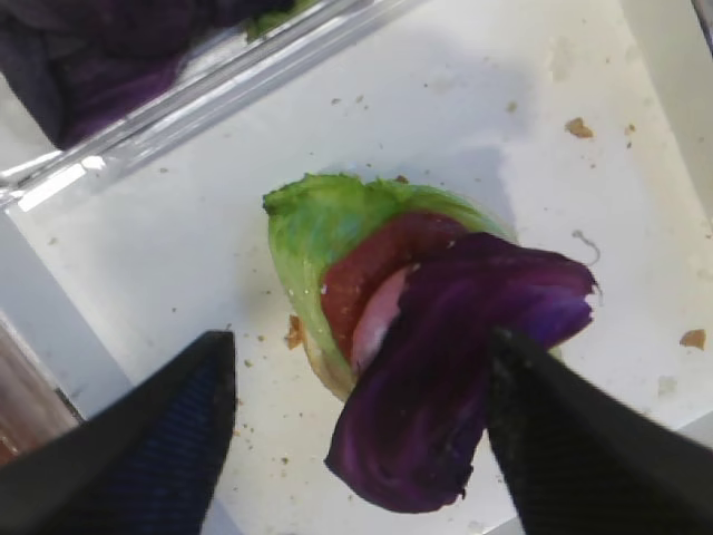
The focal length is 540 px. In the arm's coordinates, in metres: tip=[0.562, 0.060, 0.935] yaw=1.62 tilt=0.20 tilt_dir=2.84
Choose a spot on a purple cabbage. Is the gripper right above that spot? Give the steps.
Purple cabbage: at (412, 420)
Where the gripper would land: (346, 290)
Error right in the picture ≈ 0.017 m
Error up in the picture ≈ -0.028 m
Picture right, in the arm's axes = (cos(yaw), sin(yaw)) = (cos(1.62), sin(1.62)) = (-0.049, 0.999)
Picture up, in the arm's axes = (-sin(yaw), cos(yaw)) = (-0.999, -0.049)
Move = error right × picture right + error up × picture up = 0.017 × (-0.049, 0.999) + (-0.028) × (-0.999, -0.049) = (0.027, 0.018) m
New position = tip + move = (0.562, 0.060) + (0.027, 0.018) = (0.589, 0.078) m
Length of the move = √(0.027² + 0.018²) = 0.032 m
Lined up (within 0.02 m)? 0.032 ≥ 0.02, so no
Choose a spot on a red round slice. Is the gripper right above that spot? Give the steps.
Red round slice: at (414, 234)
Where the gripper would land: (346, 290)
Error right in the picture ≈ 0.023 m
Error up in the picture ≈ 0.018 m
Picture right, in the arm's axes = (cos(yaw), sin(yaw)) = (cos(1.62), sin(1.62)) = (-0.049, 0.999)
Picture up, in the arm's axes = (-sin(yaw), cos(yaw)) = (-0.999, -0.049)
Move = error right × picture right + error up × picture up = 0.023 × (-0.049, 0.999) + 0.018 × (-0.999, -0.049) = (-0.019, 0.022) m
New position = tip + move = (0.562, 0.060) + (-0.019, 0.022) = (0.543, 0.082) m
Length of the move = √((-0.019)² + 0.022²) = 0.029 m
Lined up (within 0.02 m)? 0.029 ≥ 0.02, so no
